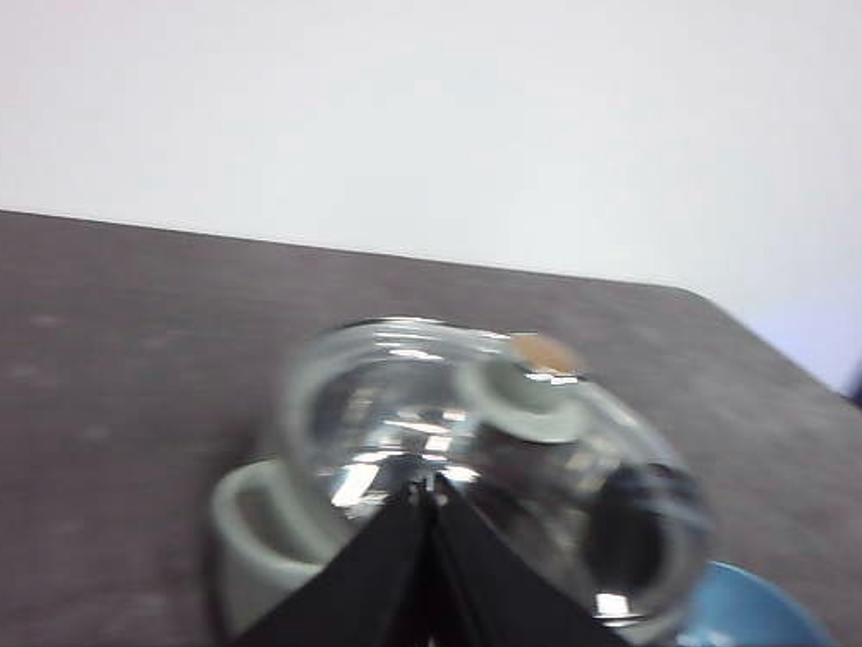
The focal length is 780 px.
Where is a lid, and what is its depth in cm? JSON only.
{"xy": [392, 402], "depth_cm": 47.3}
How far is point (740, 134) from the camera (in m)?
1.10
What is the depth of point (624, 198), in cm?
107.8
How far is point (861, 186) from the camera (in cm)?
127.9
